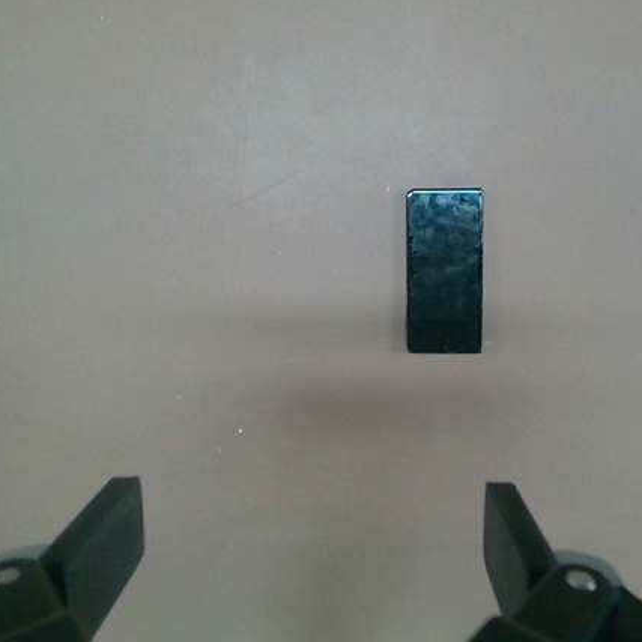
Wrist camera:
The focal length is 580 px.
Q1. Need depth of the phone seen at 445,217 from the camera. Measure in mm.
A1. 544mm

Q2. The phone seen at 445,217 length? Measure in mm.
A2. 155mm

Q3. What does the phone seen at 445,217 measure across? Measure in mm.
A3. 71mm

